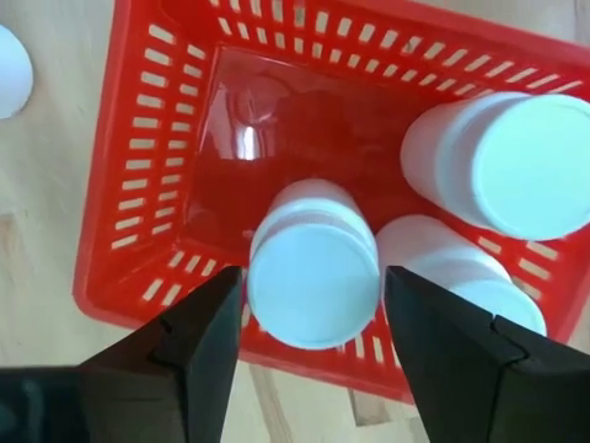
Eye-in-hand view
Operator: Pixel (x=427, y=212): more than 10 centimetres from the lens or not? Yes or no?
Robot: Yes
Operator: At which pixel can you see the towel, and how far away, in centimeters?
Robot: I can't find the towel in this picture.
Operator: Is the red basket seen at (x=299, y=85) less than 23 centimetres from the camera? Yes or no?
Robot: Yes
